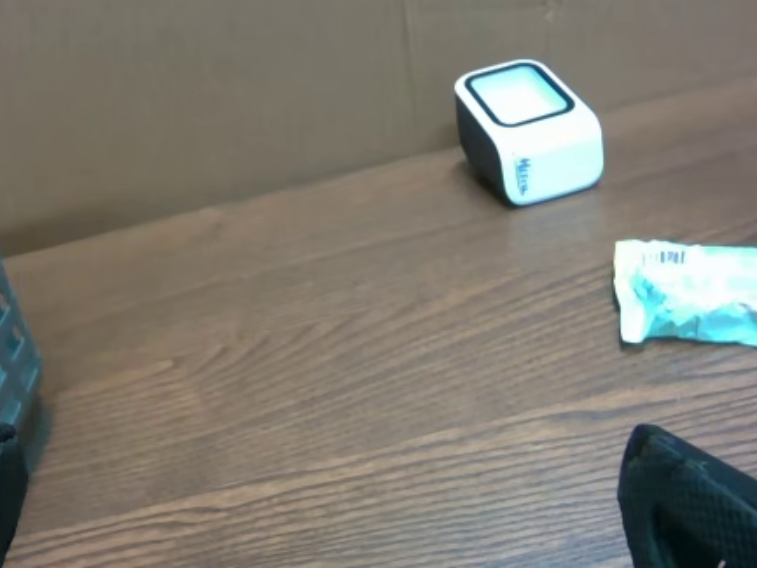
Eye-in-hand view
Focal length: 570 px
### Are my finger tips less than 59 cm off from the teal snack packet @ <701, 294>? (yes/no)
Yes.

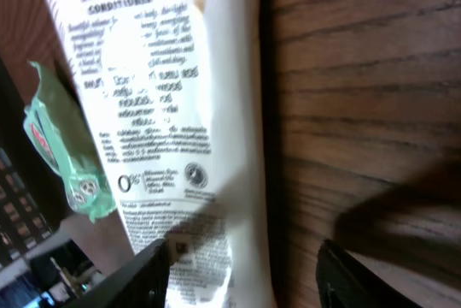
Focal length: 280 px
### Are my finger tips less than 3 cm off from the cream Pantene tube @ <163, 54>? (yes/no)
No.

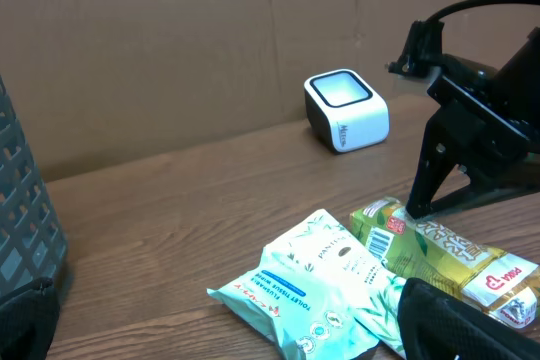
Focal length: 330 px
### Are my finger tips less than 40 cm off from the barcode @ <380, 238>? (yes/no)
Yes.

